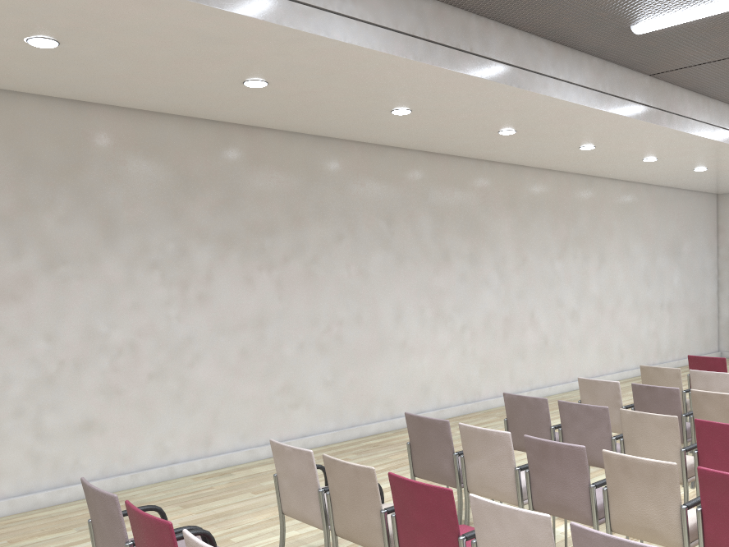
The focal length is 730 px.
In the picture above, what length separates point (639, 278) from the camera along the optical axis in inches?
524

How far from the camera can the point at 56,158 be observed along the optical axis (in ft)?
20.7

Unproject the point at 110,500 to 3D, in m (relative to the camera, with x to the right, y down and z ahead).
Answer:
(-1.25, 1.12, 3.57)

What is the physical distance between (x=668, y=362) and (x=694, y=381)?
22.5 ft

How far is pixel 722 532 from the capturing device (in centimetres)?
386

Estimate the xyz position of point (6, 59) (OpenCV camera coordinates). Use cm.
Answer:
(-253, -151, 516)

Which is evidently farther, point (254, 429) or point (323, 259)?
point (323, 259)

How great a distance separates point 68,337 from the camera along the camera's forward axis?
636cm

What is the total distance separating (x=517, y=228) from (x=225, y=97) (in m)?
5.71

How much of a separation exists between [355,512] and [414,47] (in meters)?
3.28

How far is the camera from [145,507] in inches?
162

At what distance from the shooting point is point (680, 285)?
1445 centimetres

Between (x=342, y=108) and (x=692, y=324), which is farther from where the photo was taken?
(x=692, y=324)

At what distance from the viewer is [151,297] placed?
22.6 feet

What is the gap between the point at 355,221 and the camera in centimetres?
865

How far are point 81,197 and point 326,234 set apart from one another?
9.22 ft

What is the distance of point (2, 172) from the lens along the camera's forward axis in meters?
6.02

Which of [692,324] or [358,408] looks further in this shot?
[692,324]

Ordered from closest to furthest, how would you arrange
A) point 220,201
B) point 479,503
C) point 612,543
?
1. point 612,543
2. point 479,503
3. point 220,201

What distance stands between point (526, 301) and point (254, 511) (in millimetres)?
6186

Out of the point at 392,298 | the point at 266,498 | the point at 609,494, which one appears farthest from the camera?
the point at 392,298

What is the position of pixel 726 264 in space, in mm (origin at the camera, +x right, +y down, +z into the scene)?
(7692, -200, 15508)

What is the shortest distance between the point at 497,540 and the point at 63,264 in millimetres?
4588
